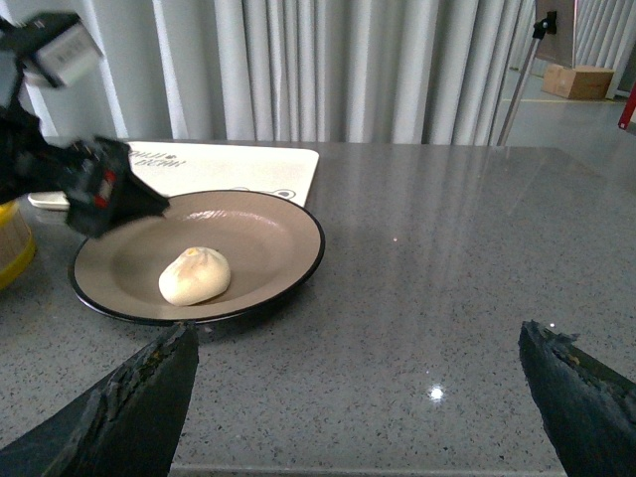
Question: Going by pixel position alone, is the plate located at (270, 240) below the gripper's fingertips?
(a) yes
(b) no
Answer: (b) no

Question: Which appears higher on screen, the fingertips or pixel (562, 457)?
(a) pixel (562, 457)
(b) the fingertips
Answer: (b) the fingertips

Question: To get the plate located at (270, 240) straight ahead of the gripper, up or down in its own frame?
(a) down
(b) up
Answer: (a) down

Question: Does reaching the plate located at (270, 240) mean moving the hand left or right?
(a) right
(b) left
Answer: (b) left

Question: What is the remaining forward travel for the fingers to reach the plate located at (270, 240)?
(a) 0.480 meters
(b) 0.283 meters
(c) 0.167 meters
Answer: (b) 0.283 meters

